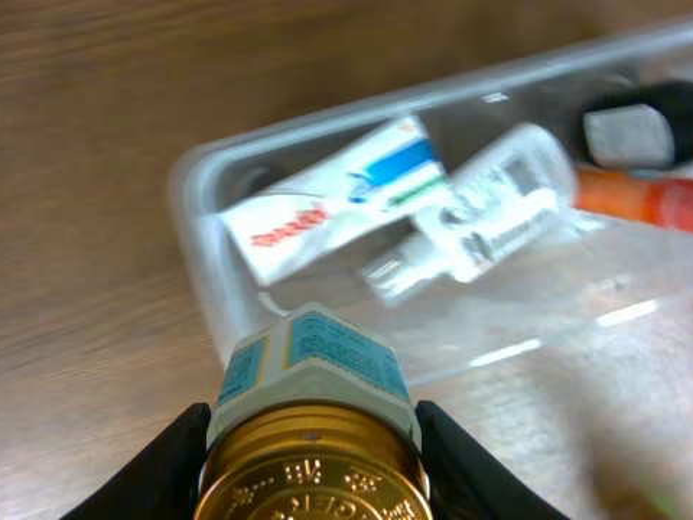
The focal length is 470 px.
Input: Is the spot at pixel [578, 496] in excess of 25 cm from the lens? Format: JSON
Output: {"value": true}
